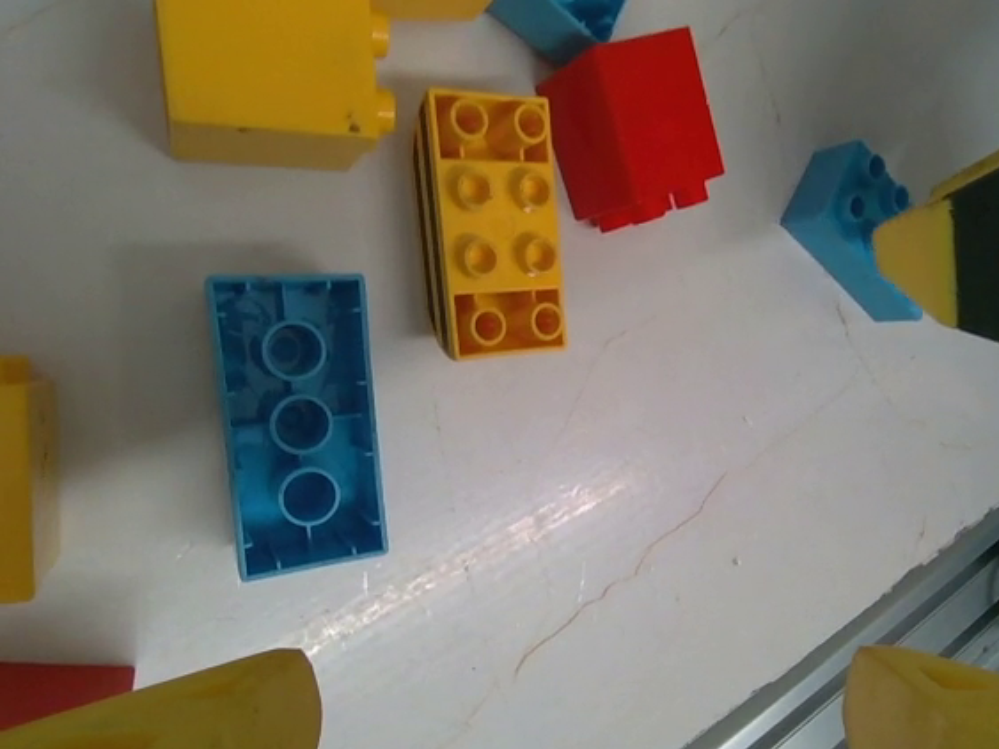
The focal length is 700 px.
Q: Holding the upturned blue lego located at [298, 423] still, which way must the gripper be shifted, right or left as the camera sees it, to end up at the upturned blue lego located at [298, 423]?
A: left
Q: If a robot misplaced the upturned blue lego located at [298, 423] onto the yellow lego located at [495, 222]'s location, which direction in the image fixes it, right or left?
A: left
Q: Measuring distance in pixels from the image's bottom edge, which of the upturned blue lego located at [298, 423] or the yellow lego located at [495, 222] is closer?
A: the upturned blue lego
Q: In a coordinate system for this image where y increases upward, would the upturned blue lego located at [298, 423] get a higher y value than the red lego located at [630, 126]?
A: no
